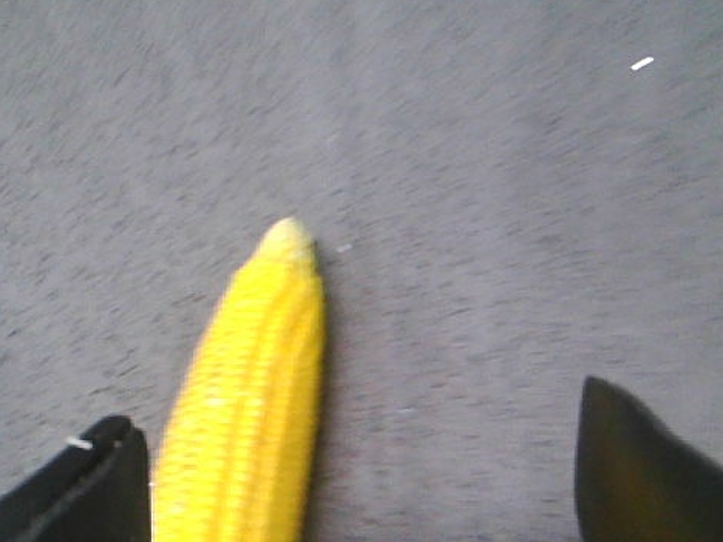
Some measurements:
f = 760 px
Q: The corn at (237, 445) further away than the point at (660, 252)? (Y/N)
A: N
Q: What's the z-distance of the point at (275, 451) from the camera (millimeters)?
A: about 252 mm
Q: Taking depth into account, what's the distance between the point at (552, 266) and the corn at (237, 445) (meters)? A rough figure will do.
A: about 0.17 m
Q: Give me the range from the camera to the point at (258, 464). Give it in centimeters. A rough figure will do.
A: about 25 cm
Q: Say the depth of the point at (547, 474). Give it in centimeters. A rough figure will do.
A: about 29 cm
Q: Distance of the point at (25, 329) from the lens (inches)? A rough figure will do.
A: about 13 in
